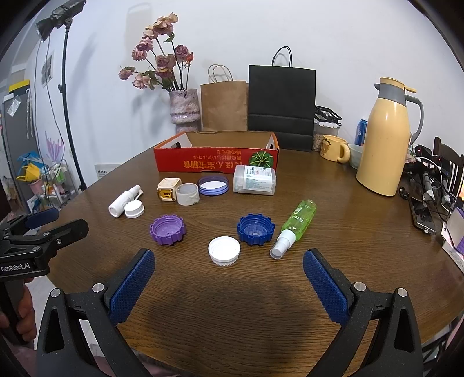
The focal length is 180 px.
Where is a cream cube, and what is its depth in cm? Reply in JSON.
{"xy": [167, 189], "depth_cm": 33.1}
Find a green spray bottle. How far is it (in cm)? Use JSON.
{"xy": [294, 228], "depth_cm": 23.3}
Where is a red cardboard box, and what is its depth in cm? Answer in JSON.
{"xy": [216, 162], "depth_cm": 43.6}
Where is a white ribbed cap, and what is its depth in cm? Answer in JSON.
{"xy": [134, 209], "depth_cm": 29.7}
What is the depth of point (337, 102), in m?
0.585
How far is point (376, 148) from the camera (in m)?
0.321
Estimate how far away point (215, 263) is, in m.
0.216
